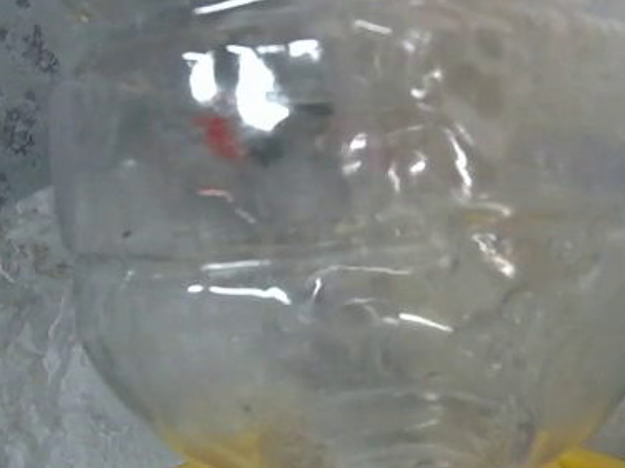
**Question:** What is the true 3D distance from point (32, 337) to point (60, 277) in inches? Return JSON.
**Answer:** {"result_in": 2.4}

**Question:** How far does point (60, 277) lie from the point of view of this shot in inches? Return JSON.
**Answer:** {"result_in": 22.4}

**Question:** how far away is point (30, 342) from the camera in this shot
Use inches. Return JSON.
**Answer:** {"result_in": 20.6}

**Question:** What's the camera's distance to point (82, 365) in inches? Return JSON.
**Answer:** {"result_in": 19.7}

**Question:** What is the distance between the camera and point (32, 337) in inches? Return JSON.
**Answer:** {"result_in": 20.7}

